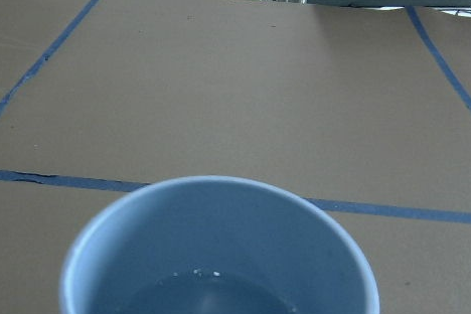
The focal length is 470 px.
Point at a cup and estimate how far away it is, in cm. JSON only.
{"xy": [219, 307], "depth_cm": 16.9}
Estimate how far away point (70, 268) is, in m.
0.120
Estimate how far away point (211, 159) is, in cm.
33.6
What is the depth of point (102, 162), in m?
0.327
